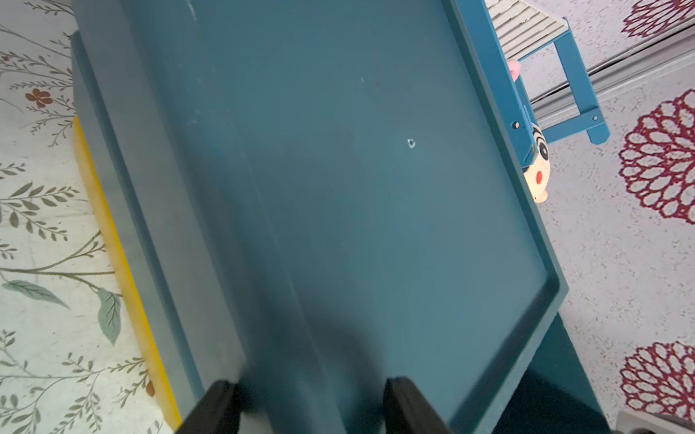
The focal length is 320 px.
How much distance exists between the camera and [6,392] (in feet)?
0.61

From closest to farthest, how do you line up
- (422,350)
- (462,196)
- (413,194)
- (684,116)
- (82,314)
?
(422,350), (413,194), (462,196), (82,314), (684,116)

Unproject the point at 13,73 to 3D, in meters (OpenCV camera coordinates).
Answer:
(-0.253, -0.102, 0.221)

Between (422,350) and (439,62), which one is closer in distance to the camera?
(422,350)

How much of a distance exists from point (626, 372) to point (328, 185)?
2.732ft

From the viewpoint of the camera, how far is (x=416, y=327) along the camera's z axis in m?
0.12

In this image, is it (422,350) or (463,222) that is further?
(463,222)

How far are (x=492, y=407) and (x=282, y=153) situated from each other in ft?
0.37

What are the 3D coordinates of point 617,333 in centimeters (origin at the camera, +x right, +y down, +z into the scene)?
(52.0, 21.1, 68.5)

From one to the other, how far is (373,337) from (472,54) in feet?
0.55

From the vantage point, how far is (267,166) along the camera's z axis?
93 mm

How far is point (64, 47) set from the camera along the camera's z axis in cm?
24.8

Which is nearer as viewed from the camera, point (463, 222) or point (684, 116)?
point (463, 222)

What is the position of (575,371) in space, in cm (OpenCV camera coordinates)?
(14.3, 9.2, 22.2)

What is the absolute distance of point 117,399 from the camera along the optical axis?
8.74 inches

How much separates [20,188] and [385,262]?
0.27 metres

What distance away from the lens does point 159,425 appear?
235 millimetres

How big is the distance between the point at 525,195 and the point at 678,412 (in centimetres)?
72.4

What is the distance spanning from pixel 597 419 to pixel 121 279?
1.058 ft

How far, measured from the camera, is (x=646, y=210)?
0.66 meters

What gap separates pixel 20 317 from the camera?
19.7cm

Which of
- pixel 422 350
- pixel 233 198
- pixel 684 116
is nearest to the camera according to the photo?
pixel 233 198

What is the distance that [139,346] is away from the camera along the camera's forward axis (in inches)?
9.05
